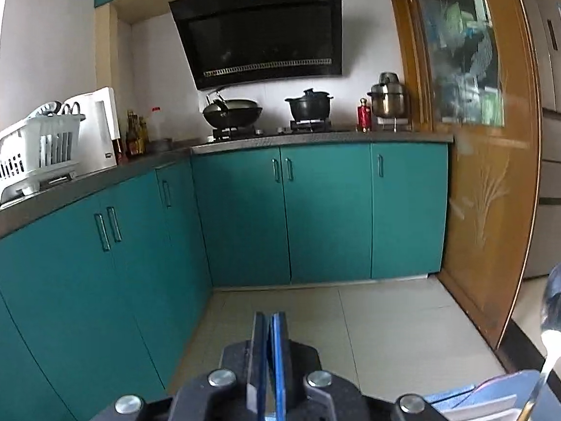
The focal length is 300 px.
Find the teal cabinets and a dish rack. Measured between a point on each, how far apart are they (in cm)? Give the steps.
Teal cabinets: at (317, 213), depth ~ 140.8 cm
Dish rack: at (26, 150), depth ~ 48.6 cm
Gap in the image plane ~ 78.5 cm
Depth gap = 140.8 - 48.6 = 92.2 cm
Total distance = sqrt(gap in the image plane**2 + depth gap**2) = sqrt(78.5**2 + 92.2**2) = 121.1 cm
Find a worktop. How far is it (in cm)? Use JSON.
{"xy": [85, 189], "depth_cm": 60.7}
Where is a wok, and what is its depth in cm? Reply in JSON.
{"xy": [232, 114], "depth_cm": 139.6}
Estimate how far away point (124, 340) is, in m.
0.736
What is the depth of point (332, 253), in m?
1.480
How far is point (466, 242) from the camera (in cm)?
120.4
